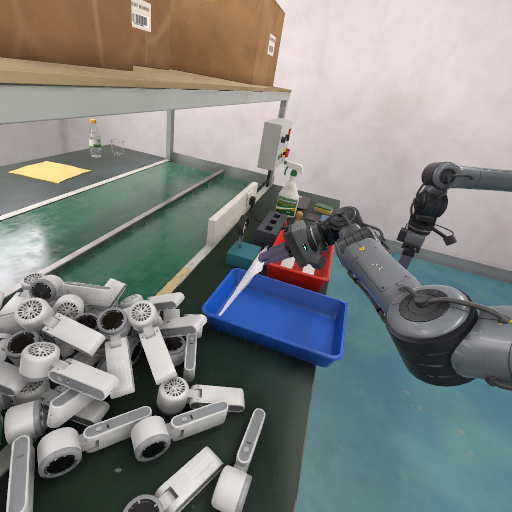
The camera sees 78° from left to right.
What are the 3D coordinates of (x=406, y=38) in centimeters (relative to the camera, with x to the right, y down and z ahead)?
(119.5, -172.6, 251.3)

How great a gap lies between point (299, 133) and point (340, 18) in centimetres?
92.6

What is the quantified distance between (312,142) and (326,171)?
0.31 m

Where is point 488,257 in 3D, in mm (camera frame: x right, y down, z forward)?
(2253, 15, 3067)

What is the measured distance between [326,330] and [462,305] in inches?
22.90

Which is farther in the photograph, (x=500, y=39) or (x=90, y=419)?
(x=500, y=39)

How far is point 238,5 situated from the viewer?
1243mm

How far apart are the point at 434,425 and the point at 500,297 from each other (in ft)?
6.11

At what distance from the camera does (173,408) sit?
60.4 cm

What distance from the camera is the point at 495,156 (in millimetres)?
2695

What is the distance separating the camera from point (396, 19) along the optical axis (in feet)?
8.13

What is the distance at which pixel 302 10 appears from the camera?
261.5 cm

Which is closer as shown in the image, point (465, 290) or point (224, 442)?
point (224, 442)

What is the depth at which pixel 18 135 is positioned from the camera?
323.5 cm

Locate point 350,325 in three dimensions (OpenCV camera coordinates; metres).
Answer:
(0.639, 0.470, 2.141)

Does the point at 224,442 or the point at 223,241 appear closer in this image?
the point at 224,442

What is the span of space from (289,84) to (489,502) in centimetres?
308.7

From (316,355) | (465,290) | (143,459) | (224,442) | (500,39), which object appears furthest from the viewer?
(465,290)

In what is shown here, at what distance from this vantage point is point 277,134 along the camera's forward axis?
5.166ft

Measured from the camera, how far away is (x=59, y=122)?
3.65 m

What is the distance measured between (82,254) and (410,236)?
1014 mm

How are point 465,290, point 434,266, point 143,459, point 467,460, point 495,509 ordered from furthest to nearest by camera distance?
point 434,266 > point 465,290 > point 467,460 > point 495,509 > point 143,459

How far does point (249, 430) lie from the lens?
57.4 cm
